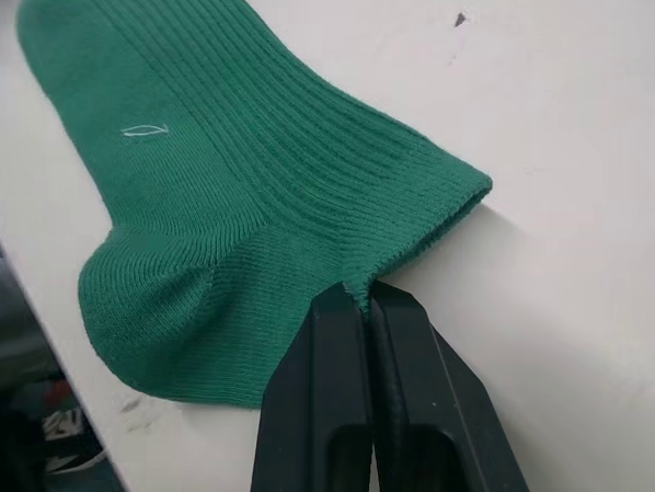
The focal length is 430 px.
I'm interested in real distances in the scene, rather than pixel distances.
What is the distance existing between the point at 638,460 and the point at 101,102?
0.583ft

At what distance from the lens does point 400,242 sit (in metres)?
0.095

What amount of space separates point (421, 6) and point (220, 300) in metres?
0.120

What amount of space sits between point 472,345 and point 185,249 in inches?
2.76

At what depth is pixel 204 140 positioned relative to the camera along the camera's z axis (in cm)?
13.0

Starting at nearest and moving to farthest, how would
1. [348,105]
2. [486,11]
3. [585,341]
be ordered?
[585,341] → [348,105] → [486,11]

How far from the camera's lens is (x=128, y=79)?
14.6 cm

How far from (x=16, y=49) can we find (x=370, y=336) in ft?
0.628

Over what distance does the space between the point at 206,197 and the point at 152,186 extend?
0.065 ft

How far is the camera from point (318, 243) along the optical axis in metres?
0.106

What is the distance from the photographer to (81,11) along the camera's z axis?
0.514 feet

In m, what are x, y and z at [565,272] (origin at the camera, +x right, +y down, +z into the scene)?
(0.055, 0.006, 0.100)

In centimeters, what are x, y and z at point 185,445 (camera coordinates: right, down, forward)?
(-3.4, 4.8, 10.1)

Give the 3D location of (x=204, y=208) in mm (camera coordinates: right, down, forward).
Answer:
(-34, -10, 116)

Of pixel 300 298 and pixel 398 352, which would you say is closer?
pixel 398 352

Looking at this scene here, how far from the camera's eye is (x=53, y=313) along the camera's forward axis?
115 mm

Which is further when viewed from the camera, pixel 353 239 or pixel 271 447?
pixel 353 239

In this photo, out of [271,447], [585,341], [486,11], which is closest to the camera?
[271,447]

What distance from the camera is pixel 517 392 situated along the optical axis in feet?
0.295

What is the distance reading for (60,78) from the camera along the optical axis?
6.06 inches

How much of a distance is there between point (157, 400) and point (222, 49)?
0.355ft

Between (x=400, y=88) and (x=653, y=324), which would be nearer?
(x=653, y=324)

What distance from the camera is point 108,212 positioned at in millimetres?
126
